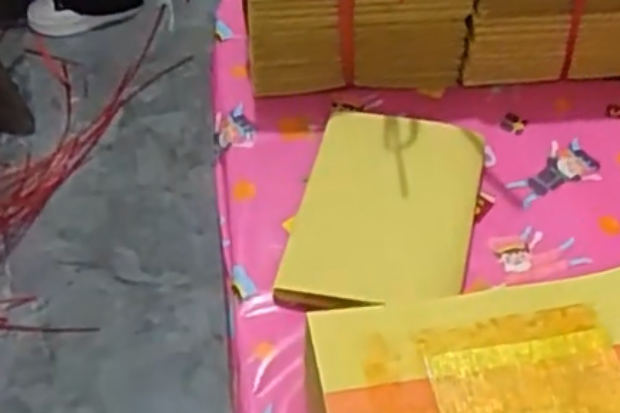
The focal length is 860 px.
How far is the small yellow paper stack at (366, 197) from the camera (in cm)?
58.9
